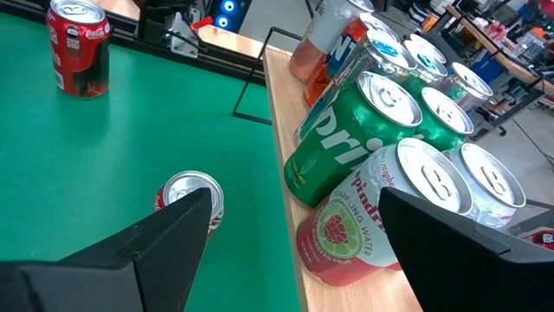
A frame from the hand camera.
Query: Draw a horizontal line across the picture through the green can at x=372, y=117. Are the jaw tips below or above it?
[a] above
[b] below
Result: b
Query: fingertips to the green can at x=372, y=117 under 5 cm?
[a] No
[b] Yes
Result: a
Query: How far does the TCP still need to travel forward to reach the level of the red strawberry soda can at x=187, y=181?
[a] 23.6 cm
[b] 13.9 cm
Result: b
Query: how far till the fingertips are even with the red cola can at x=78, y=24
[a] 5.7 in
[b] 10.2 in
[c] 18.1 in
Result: b
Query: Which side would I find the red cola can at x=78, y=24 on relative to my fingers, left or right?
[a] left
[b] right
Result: a
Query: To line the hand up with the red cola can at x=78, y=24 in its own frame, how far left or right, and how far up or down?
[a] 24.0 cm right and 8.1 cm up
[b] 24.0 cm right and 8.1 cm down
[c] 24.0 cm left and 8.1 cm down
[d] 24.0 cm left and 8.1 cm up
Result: d
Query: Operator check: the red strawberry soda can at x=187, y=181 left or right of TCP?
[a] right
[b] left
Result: b
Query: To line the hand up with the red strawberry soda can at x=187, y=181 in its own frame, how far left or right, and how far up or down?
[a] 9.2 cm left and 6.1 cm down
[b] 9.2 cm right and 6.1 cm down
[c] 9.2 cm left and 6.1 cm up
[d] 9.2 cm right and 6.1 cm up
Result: a
